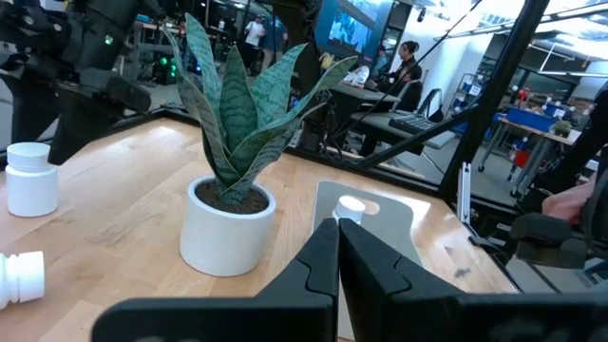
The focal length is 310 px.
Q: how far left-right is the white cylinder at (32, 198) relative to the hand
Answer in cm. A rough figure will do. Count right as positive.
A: -29
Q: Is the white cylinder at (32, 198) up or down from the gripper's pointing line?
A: down
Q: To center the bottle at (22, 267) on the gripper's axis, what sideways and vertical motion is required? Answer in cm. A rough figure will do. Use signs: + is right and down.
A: -22, 9
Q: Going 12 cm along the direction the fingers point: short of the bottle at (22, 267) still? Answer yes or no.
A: no
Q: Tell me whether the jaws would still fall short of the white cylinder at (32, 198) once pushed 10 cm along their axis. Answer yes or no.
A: yes
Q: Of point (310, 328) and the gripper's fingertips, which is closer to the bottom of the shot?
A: point (310, 328)
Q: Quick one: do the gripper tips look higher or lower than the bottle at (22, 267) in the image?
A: higher
